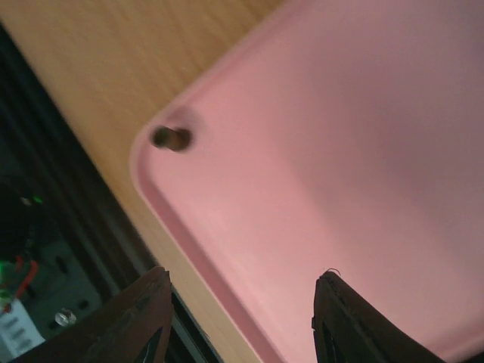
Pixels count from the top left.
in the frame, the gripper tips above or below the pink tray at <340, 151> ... below
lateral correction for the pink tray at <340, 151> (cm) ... right 5.8
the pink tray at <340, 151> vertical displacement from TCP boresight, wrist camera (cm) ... up 0.9
